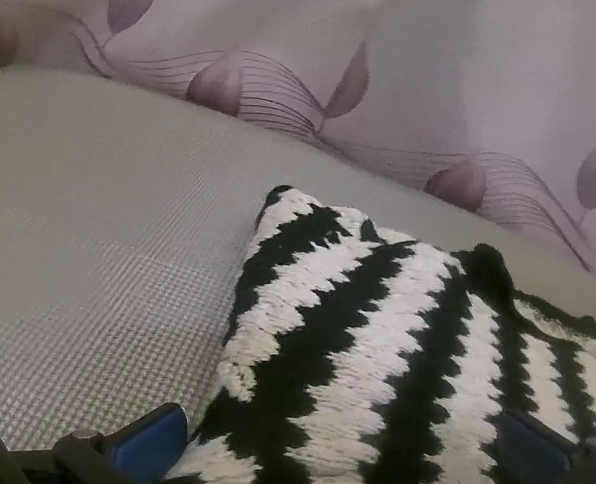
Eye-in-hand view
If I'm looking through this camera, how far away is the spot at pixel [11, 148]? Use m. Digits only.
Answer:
0.287
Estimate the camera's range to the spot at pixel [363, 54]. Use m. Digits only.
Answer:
0.390
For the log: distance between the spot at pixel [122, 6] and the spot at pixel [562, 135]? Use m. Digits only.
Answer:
0.453
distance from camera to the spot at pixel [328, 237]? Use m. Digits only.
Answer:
0.234
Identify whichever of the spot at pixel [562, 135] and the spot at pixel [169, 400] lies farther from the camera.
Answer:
spot at pixel [562, 135]
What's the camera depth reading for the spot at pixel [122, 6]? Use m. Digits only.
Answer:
0.420
